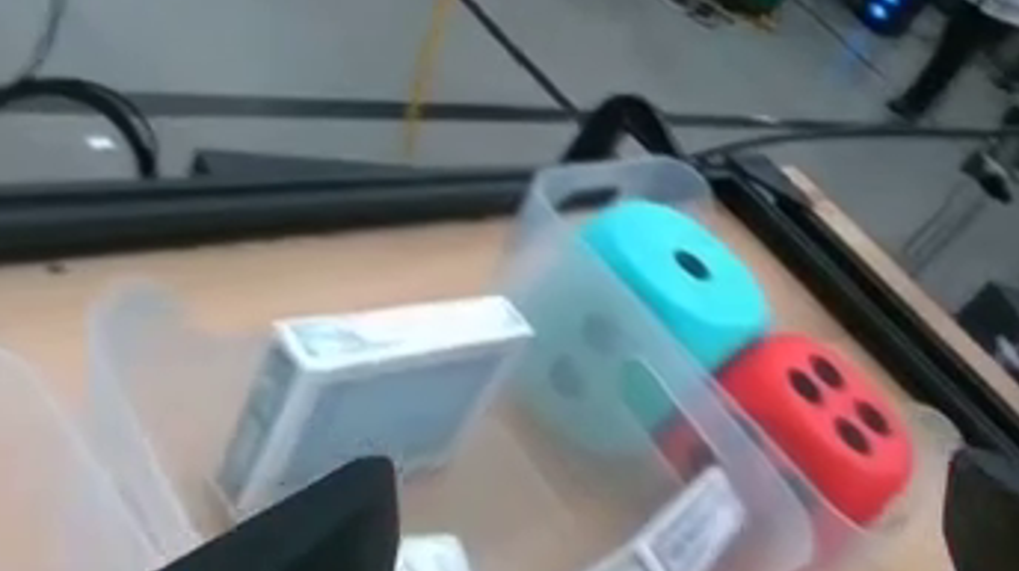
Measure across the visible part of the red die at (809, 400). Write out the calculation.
Physical size ≈ 7.6 cm
Edges: (756, 345), (898, 492)
Size in the image = sqrt((898 - 756)^2 + (492 - 345)^2) = 204 px
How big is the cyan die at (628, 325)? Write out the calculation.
Physical size ≈ 10.8 cm
Edges: (538, 416), (716, 238)
Size in the image = sqrt((716 - 538)^2 + (416 - 238)^2) = 252 px
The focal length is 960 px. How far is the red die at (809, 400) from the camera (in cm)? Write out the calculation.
Distance from the camera = focal length * physical size / size in the image = 960 * 7.6 / 204 = 35.8 cm
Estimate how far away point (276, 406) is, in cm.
26.9
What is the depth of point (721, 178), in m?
0.687
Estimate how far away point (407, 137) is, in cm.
234.3
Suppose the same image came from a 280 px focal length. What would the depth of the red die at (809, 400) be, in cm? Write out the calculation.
Distance from the camera = focal length * physical size / size in the image = 280 * 7.6 / 204 = 10.4 cm
